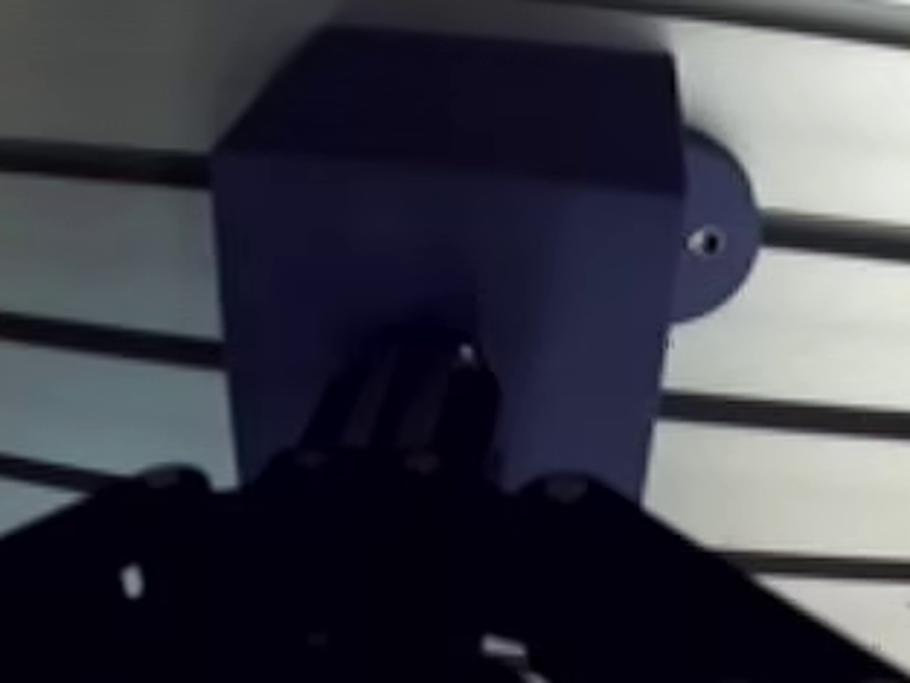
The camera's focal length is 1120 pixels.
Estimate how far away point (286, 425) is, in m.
0.187
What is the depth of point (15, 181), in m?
0.243
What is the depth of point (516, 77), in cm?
20.7
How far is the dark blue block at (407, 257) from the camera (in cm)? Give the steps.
True size ≈ 7.3 cm
Endpoints: (220, 248), (676, 272)
Apparent size = √((676 − 220)² + (272 − 248)²) = 457 px
Depth = focal length × true size / apparent size = 1120 × 7.3 / 457 = 17.9 cm
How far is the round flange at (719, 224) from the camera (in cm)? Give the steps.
True size ≈ 3.5 cm
Endpoints: (714, 309), (725, 149)
Apparent size = √((725 − 714)² + (309 − 149)²) = 160 px
Depth = focal length × true size / apparent size = 1120 × 3.5 / 160 = 24.5 cm
